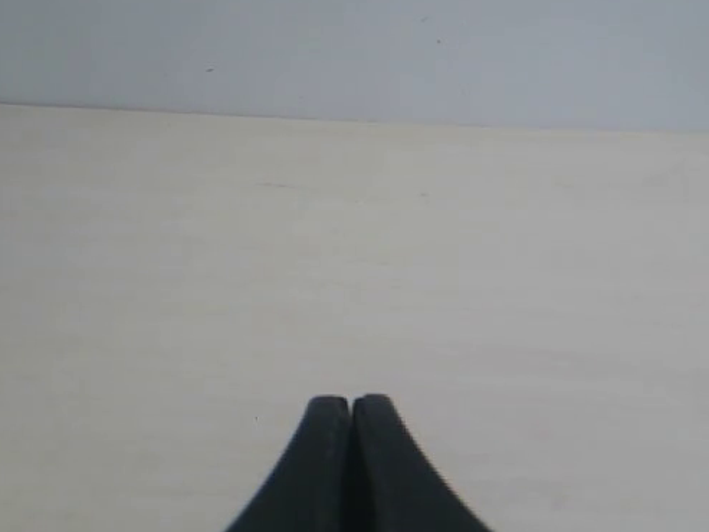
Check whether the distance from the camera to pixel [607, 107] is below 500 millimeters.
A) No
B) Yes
A
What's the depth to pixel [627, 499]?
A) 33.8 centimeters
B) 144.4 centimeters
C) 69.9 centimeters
A
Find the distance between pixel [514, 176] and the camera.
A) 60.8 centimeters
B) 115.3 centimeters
A
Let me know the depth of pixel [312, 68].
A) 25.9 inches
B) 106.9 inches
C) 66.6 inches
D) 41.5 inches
A
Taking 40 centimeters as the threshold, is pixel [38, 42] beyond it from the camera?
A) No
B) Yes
B
